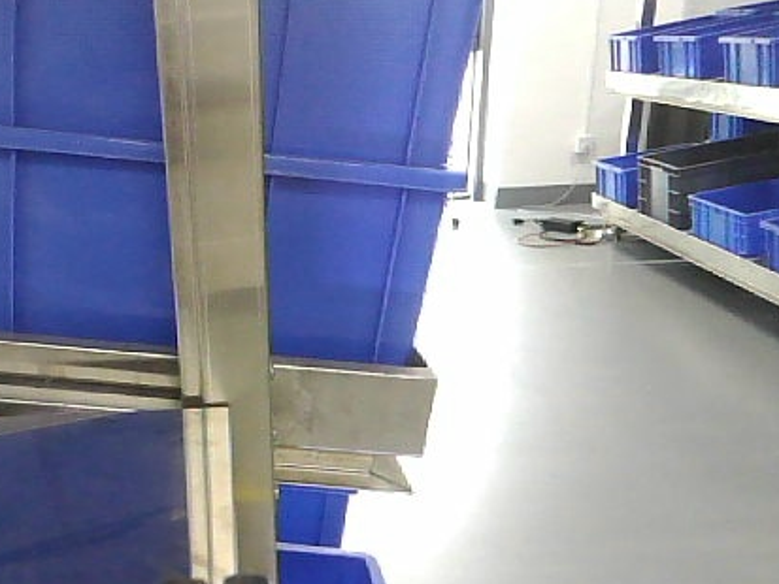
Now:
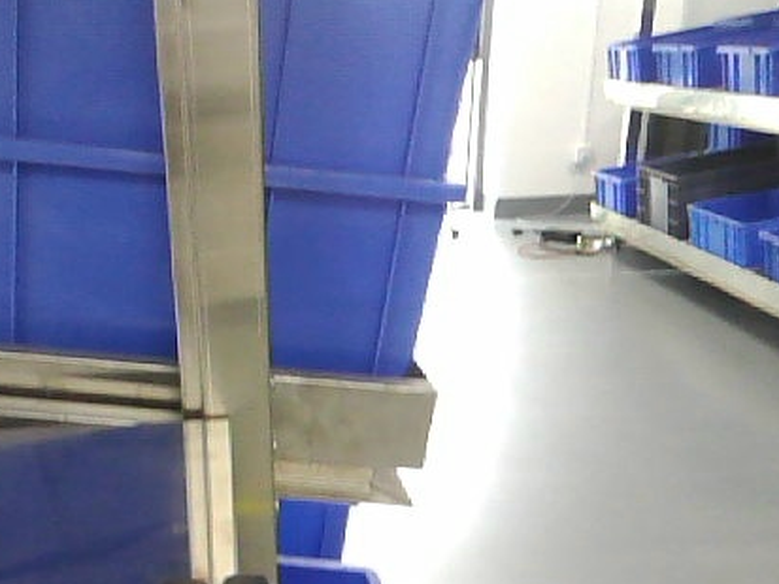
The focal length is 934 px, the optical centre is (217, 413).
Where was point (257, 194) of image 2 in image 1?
[257, 184]
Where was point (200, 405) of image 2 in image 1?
[200, 393]
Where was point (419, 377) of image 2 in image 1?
[420, 364]
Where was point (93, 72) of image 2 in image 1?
[91, 58]
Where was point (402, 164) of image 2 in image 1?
[403, 153]
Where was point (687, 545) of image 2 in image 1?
[686, 535]
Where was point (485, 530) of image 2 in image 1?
[485, 520]
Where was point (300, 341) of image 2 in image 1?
[300, 329]
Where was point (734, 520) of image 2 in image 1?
[734, 510]
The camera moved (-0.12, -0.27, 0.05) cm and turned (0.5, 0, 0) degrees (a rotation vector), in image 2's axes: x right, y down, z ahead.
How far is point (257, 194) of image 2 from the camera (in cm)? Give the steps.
In image 1: (257, 184)
Lens distortion: small
Corrected for the turn = (257, 184) rotated by (-0.5, 0, 0) degrees = (257, 193)
Disparity in y = 193 - 194 = -1 px, too small to triangulate
Depth ~ 60.8 cm
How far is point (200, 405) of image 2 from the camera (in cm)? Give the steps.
In image 1: (200, 393)
Lens distortion: small
Corrected for the turn = (200, 393) rotated by (-0.5, 0, 0) degrees = (200, 401)
Disparity in y = 401 - 405 = -4 px, too small to triangulate
Depth ~ 66.5 cm
